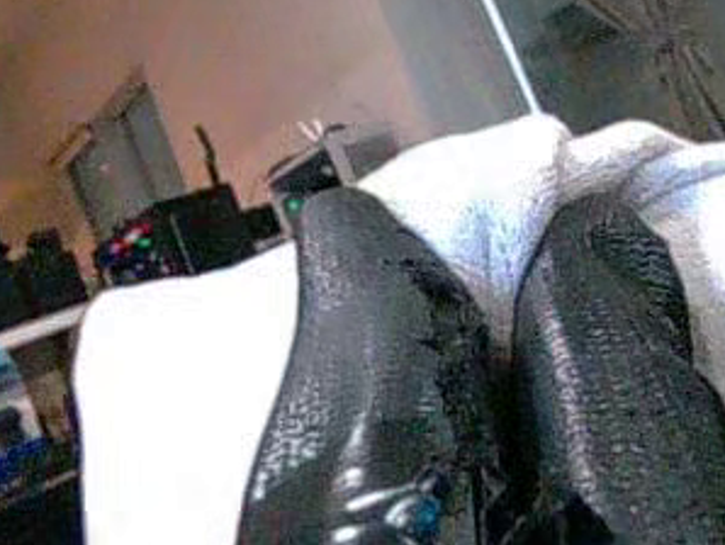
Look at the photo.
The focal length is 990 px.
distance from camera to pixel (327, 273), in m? Somewhere near 0.079m.
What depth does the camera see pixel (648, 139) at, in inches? Roughly 4.1in from the viewpoint.
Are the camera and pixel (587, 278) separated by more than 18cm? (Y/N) N
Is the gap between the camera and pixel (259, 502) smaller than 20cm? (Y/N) Y
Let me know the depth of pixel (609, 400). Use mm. The camera is 65mm from pixel (609, 400).
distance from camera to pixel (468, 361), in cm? Pixel (468, 361) sits about 6.9cm away.
